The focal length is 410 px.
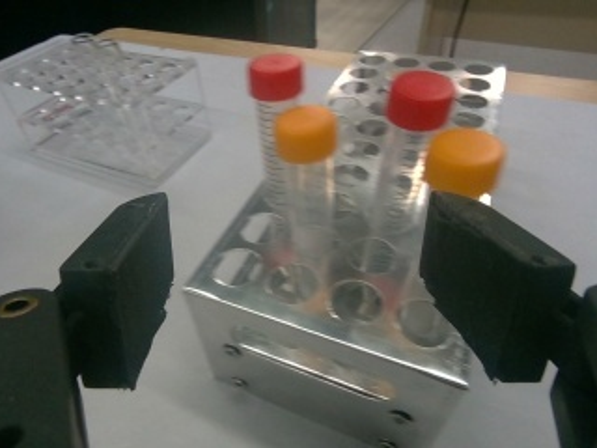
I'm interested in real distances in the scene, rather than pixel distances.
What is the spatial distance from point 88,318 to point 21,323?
1.1 centimetres

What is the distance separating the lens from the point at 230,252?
16.4 cm

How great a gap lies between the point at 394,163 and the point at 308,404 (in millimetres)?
108

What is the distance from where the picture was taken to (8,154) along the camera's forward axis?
36.0 centimetres

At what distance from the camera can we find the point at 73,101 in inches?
11.73

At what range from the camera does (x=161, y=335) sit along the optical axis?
22.0 cm

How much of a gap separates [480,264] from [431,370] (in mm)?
58

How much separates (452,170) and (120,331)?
0.303 feet

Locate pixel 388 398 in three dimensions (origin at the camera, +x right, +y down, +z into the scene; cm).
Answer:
(3.2, 6.2, 14.7)

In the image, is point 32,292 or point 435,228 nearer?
point 32,292

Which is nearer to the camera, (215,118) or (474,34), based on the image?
(215,118)

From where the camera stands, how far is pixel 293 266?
15.9 cm

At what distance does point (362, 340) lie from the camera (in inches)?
5.33

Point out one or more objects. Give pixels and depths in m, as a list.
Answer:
- tubes (305, 133): 0.127 m
- rack (321, 355): 0.147 m

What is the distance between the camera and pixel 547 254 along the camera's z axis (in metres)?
0.08

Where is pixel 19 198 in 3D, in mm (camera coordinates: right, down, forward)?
(-225, -20, 310)

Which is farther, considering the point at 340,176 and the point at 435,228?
the point at 340,176

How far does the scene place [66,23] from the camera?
1.00 metres
